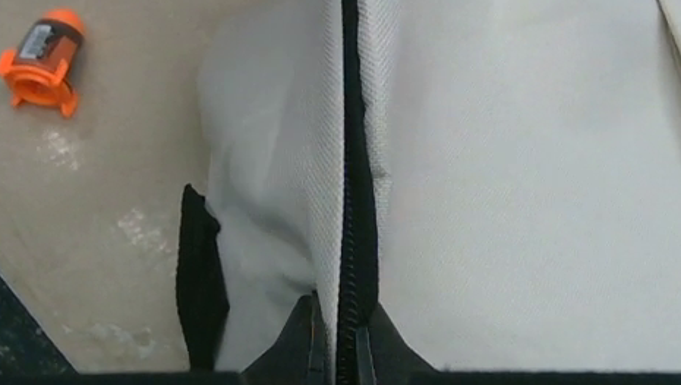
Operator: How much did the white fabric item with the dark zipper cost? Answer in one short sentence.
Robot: The photo can't tell me what it cost.
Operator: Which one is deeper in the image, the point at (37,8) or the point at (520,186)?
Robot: point at (37,8)
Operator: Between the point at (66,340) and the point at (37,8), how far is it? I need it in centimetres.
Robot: 16.9
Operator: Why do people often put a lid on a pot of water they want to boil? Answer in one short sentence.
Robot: A lid traps heat, so the water boils faster.
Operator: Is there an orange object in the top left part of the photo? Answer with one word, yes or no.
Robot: Yes
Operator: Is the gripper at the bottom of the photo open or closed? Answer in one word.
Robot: Closed
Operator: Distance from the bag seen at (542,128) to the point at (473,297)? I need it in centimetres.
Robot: 6.3
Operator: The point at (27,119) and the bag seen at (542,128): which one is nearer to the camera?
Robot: bag seen at (542,128)
